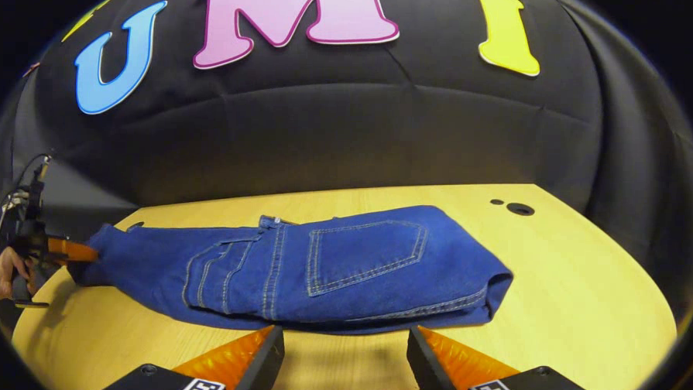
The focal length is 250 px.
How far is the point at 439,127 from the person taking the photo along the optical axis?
1.445 ft

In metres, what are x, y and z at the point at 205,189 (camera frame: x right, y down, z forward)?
(-0.319, -0.023, 0.501)

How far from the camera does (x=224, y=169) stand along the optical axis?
0.474 meters

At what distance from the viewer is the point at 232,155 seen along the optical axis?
458 mm

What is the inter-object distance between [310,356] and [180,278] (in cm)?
18.3

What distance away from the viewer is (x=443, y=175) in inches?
19.75

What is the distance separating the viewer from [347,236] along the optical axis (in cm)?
29.6

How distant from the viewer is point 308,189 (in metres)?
0.517

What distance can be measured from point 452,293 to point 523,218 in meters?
0.281

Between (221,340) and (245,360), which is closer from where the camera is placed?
(245,360)

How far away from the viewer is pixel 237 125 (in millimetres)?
422

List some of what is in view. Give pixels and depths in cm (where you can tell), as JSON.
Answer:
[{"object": "bench", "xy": [578, 292]}, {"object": "jeans", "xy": [307, 264], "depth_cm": 25.1}, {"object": "back pocket", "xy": [369, 248], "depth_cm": 26.3}]

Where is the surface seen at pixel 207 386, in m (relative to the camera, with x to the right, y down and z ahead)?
(-0.050, 0.075, 0.051)

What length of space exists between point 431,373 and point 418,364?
23 millimetres

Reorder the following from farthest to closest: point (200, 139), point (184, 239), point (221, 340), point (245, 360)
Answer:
point (200, 139) → point (184, 239) → point (221, 340) → point (245, 360)

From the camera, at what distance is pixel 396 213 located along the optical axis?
337 mm

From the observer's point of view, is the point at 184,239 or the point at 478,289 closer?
the point at 478,289

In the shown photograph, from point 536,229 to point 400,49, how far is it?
40.7cm
